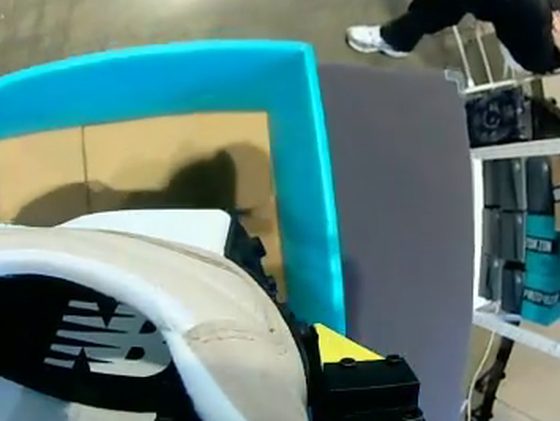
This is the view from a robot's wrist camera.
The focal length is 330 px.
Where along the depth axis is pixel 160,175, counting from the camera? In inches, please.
I'd say 13.4 in.
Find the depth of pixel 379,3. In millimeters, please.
I'd say 1265 mm.
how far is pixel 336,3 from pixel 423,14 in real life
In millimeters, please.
Estimated: 401 mm.
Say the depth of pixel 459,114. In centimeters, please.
The depth is 45.3 cm.
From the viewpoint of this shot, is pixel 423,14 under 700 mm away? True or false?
False
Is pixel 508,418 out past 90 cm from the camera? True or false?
True
